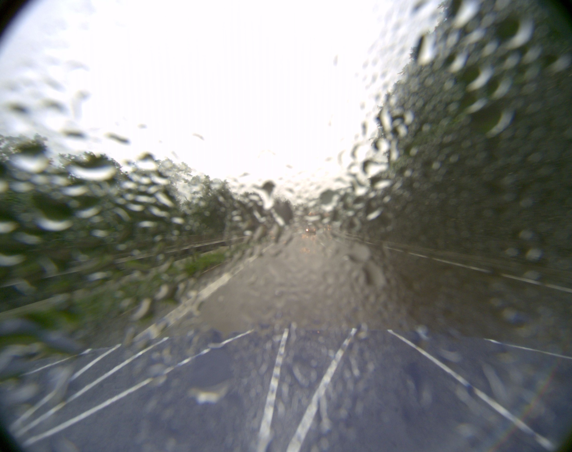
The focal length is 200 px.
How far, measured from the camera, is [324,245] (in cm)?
1660

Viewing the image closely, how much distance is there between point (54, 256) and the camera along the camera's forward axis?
9.33 m

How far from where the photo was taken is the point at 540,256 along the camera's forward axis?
617 cm

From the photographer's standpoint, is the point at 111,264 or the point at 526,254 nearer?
the point at 526,254

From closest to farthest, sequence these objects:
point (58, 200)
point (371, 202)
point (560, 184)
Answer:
point (560, 184) < point (58, 200) < point (371, 202)

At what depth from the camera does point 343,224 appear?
46.1 meters

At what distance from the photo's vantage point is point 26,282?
7.37 meters

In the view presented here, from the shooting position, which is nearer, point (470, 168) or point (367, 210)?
point (470, 168)

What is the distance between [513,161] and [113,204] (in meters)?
34.0

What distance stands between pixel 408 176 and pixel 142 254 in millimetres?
20519

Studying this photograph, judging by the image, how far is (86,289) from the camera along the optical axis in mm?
3433

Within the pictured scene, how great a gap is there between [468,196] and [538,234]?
141 inches

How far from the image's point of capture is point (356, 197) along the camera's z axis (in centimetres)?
3732

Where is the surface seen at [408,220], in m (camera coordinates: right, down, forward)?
(8.63, -0.58, 14.25)

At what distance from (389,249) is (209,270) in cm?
1120

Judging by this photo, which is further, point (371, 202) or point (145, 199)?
point (371, 202)

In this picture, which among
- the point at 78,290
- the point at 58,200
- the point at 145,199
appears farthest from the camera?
the point at 145,199

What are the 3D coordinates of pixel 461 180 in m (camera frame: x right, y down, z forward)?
(8.84, -2.40, 10.15)

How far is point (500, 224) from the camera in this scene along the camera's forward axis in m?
7.61

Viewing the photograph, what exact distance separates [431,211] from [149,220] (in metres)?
25.4

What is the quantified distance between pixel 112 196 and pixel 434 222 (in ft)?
101

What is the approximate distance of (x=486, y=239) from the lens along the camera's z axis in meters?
8.02

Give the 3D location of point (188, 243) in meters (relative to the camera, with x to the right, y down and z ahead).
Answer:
(-9.93, 1.53, 20.17)
